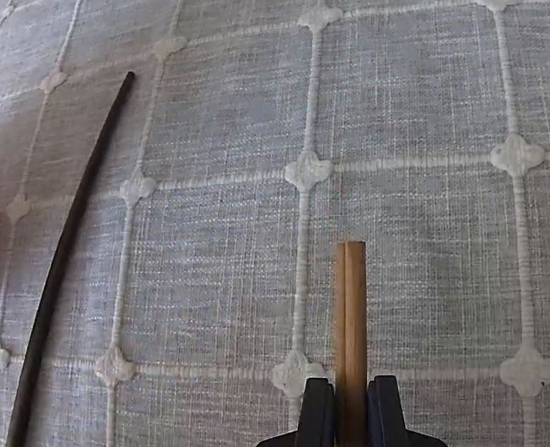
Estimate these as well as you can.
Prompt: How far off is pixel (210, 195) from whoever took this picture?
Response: That's 20.0 cm.

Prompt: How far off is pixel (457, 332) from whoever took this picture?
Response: That's 15.2 cm.

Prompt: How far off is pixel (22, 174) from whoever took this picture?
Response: That's 24.6 cm.

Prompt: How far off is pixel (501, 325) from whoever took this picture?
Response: That's 14.7 cm.

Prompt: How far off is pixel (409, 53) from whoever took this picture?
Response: That's 19.0 cm.

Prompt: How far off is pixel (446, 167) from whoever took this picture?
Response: That's 17.0 cm.

